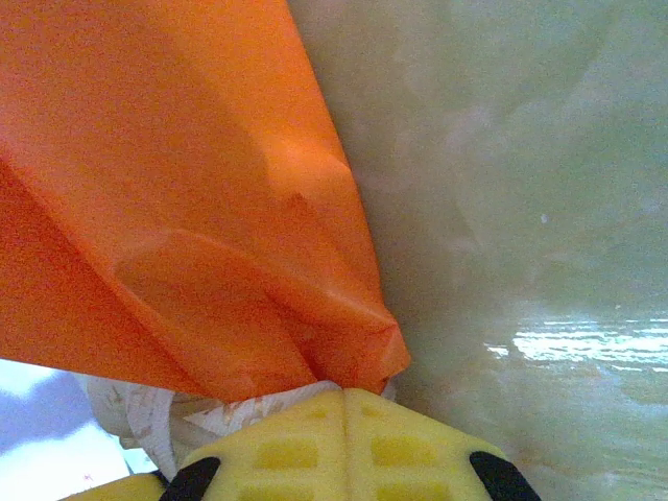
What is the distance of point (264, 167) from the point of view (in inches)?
3.26

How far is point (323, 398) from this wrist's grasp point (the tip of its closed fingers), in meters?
0.011

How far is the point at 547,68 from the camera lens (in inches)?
2.92

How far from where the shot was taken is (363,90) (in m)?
0.099

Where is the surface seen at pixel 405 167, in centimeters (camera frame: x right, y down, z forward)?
(1.7, -2.1, 10.1)

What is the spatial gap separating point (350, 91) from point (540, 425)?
0.102 m

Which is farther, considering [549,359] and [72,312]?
[549,359]

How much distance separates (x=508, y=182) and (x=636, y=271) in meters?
0.030

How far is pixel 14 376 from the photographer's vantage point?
0.626m

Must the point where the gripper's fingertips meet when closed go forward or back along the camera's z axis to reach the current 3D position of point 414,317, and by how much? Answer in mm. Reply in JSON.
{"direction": "forward", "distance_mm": 28}

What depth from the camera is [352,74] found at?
0.100m

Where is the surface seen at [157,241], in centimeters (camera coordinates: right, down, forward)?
(-3.1, -0.2, 7.0)

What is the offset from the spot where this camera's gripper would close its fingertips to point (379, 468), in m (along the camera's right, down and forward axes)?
(0.005, -0.004, -0.032)

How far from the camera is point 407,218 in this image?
0.353ft

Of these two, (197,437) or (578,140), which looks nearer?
(578,140)

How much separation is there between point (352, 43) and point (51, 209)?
7.3 centimetres

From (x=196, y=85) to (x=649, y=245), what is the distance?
3.52 inches

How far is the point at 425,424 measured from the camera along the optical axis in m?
0.073

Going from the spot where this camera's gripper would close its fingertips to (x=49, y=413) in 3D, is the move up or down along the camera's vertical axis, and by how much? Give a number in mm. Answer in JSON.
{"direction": "down", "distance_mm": 226}

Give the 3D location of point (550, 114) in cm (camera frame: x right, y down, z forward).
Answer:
(4.1, -2.6, 7.7)

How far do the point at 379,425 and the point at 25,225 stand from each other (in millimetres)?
73

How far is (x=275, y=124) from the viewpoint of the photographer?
0.085 m

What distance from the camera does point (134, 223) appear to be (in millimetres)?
68

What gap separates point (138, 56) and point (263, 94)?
24mm

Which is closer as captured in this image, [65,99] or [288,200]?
[65,99]
